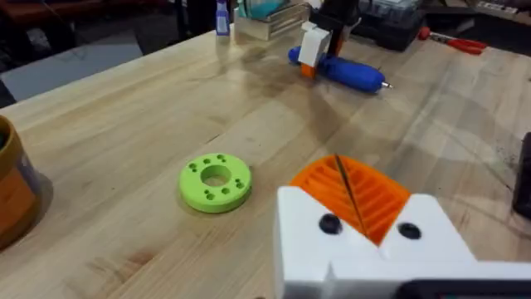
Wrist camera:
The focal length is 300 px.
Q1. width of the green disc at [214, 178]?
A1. Best guess: 87mm.

